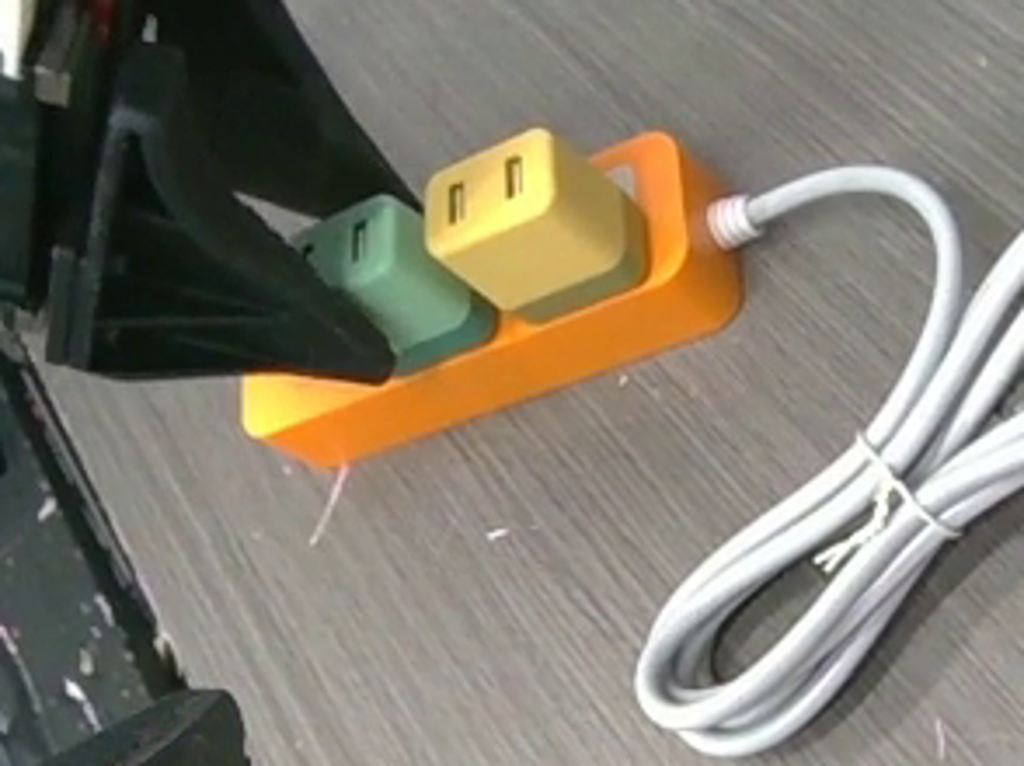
Up or down in the image: which way must the yellow plug move to reach the orange socket strip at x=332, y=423? -> down
With the yellow plug as reference, answer right or left: where is the orange socket strip in the image? -> left
Would you say the yellow plug is narrower than 0.11 m? Return a boolean. -> True
